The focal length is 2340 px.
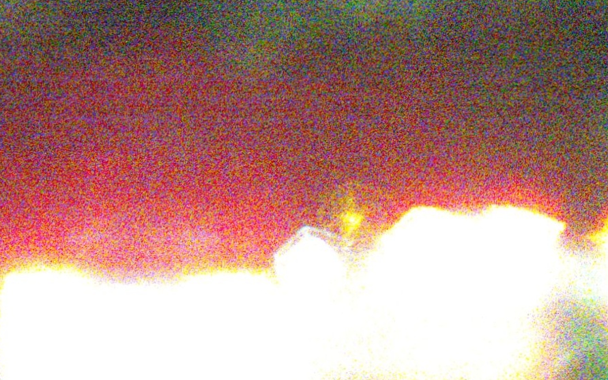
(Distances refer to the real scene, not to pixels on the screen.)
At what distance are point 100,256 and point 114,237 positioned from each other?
8.7 inches

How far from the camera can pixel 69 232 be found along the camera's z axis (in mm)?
14315

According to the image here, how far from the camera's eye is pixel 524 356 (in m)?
33.3

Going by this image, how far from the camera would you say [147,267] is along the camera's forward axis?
46.5 feet

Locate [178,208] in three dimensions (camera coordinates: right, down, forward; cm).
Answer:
(-76, 11, 1420)

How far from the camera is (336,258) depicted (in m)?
40.2

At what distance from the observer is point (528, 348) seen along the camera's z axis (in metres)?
33.3

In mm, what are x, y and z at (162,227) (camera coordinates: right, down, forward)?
(-863, 229, 14281)

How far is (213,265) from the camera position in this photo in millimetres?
14240

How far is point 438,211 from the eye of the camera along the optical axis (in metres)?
33.7

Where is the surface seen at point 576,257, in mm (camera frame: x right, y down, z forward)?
(4138, 1025, 35801)

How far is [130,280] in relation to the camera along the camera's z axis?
1411 centimetres

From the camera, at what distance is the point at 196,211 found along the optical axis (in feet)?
46.8
